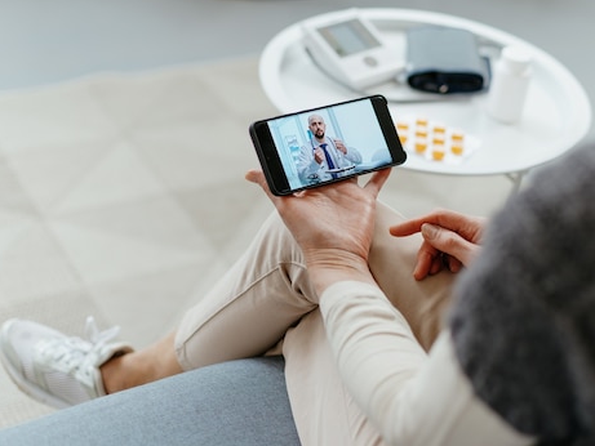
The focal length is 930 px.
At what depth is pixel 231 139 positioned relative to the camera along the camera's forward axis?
2.03 metres

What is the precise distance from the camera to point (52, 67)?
7.21 ft

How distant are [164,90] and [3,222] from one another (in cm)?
57

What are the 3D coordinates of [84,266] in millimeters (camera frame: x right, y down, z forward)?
(-378, 77, 1670)

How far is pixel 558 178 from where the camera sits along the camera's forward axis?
0.57 meters

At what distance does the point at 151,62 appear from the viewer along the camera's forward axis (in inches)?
89.2

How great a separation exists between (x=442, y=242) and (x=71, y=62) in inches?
57.6

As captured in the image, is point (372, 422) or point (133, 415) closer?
point (372, 422)

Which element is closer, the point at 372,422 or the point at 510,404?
the point at 510,404

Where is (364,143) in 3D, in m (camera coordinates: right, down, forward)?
(0.09, -0.10, 1.18)

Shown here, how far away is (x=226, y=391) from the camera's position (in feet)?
3.37

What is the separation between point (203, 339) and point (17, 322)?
0.37 m

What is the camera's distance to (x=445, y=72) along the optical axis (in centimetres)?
155

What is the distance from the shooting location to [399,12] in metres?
1.78

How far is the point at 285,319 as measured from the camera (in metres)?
1.08

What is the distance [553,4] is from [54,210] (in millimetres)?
1693

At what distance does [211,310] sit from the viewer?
115 centimetres

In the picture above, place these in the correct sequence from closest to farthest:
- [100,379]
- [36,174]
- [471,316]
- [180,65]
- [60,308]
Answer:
[471,316] < [100,379] < [60,308] < [36,174] < [180,65]

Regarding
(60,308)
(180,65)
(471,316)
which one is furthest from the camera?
(180,65)

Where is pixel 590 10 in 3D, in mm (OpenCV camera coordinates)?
(880, -638, 2747)

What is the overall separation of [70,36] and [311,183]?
1.42m

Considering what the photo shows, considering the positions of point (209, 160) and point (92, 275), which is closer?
point (92, 275)

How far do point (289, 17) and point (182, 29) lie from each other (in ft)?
1.00
